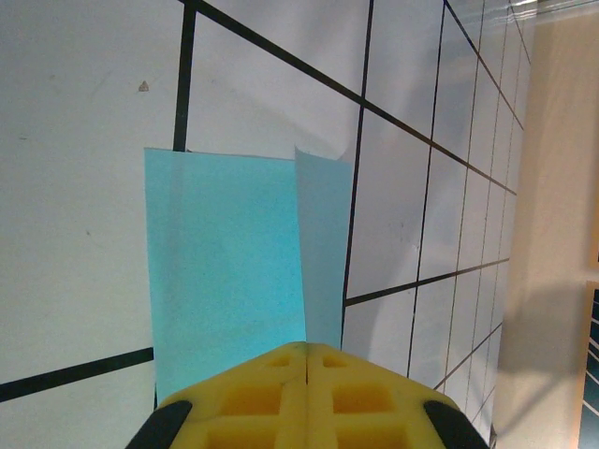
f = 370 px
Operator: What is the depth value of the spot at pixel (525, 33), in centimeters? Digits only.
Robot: 49.9
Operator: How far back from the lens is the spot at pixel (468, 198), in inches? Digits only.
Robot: 13.8
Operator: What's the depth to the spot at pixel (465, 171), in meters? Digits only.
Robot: 0.337
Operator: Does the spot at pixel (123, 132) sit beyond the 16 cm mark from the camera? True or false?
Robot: False
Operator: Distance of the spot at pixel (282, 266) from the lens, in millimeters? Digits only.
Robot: 145
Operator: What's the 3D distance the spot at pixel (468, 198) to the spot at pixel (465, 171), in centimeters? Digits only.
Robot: 2.9
